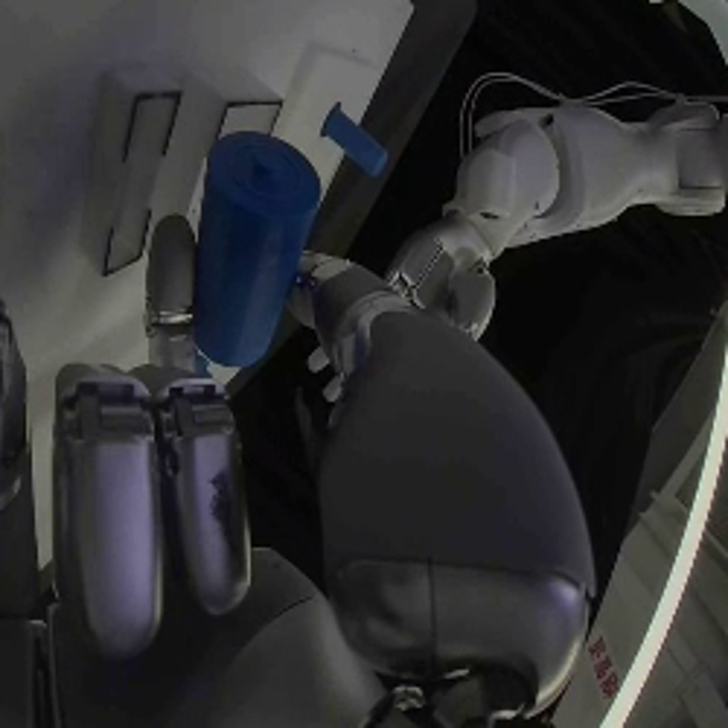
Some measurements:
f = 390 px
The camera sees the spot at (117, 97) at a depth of 8 cm.
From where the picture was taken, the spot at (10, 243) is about 8 cm away.
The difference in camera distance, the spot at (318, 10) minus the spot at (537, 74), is -89 cm.
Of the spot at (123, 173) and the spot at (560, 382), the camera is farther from the spot at (560, 382).
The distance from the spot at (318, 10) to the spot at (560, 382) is 102 cm.
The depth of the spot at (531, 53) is 105 cm.
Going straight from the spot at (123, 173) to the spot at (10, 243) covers 4 cm.
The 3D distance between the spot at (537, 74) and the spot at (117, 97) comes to 131 cm.
